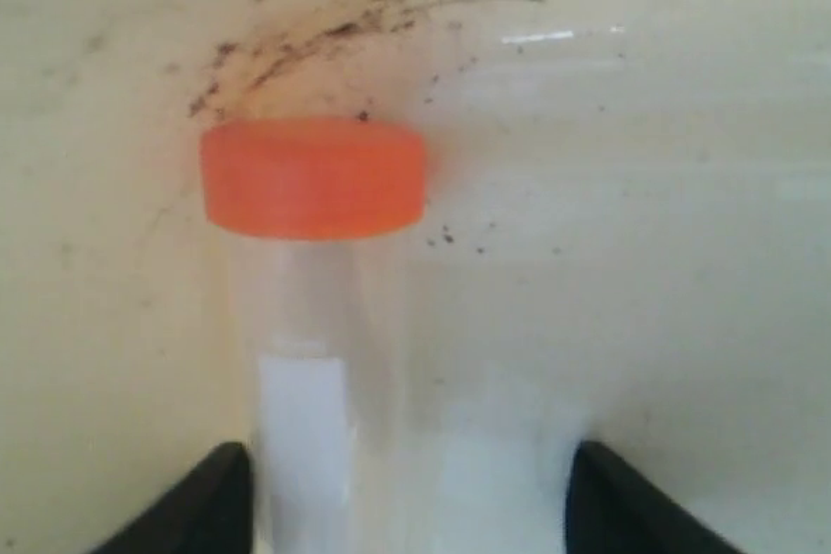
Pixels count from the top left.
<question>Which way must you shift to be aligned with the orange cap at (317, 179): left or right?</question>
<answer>left</answer>
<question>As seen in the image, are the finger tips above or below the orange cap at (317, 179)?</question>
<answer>below</answer>
